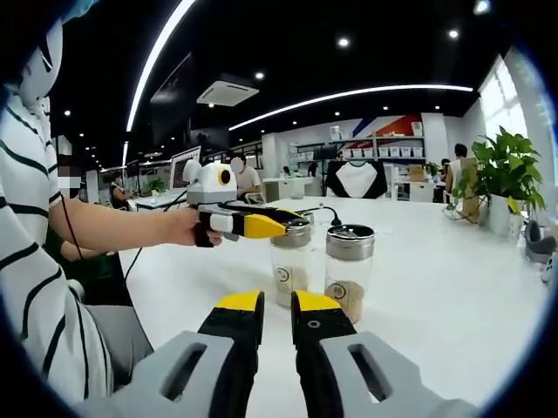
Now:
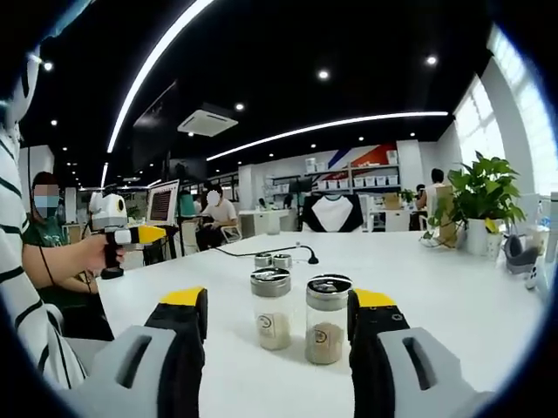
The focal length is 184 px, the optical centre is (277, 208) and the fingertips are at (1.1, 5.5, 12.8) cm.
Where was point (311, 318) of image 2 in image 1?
[330, 270]
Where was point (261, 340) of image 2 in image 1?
[279, 296]
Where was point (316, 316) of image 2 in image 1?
[335, 267]
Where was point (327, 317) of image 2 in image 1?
[347, 269]
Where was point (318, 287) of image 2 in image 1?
[338, 234]
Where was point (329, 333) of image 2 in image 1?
[348, 289]
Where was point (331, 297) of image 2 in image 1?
[352, 244]
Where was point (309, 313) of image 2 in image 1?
[329, 266]
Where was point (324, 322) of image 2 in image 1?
[343, 280]
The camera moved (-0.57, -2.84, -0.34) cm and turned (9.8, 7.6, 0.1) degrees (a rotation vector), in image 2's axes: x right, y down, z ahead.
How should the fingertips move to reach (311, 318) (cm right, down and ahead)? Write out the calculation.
In image 1: (330, 270)
Lens distortion: too large to triangulate
Depth by eye ≈ 17.9 cm
Right of the camera ≈ 3.9 cm
Down from the camera ≈ 12.4 cm
From the fingertips = (right, down, depth) - fingertips = (3.9, 12.4, 17.9) - (1.1, 5.5, 12.8) = (2.8, 6.9, 5.1) cm
Between the fingers? no
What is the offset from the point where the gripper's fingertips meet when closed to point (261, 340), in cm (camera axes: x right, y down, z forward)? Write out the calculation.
In image 1: (279, 296)
Lens distortion: too large to triangulate
Depth by eye ≈ 21.8 cm
Right of the camera ≈ -2.2 cm
Down from the camera ≈ 19.2 cm
From the fingertips = (right, down, depth) - fingertips = (-2.2, 19.2, 21.8) - (1.1, 5.5, 12.8) = (-3.3, 13.7, 9.0) cm
Between the fingers? no
